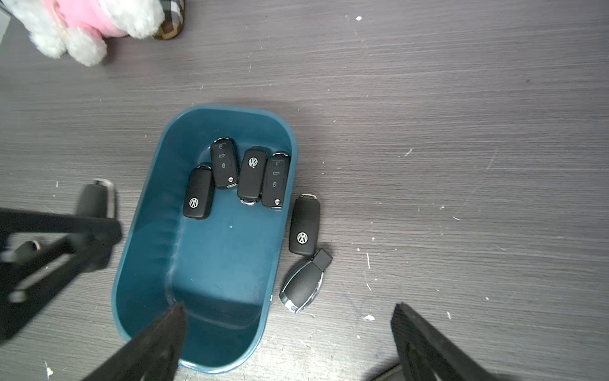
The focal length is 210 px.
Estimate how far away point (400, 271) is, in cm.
24.1
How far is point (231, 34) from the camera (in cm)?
35.7
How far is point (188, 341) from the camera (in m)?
0.223
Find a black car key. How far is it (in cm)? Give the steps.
Location: (305, 210)
Opposite edges: (301, 254), (308, 194)
Size in pixels = sqrt((308 - 301)**2 + (254 - 194)**2) = 60 px
Actual size ~ 6.8 cm
Distance = focal length * actual size / size in pixels = 210 * 6.8 / 60 = 23.8 cm
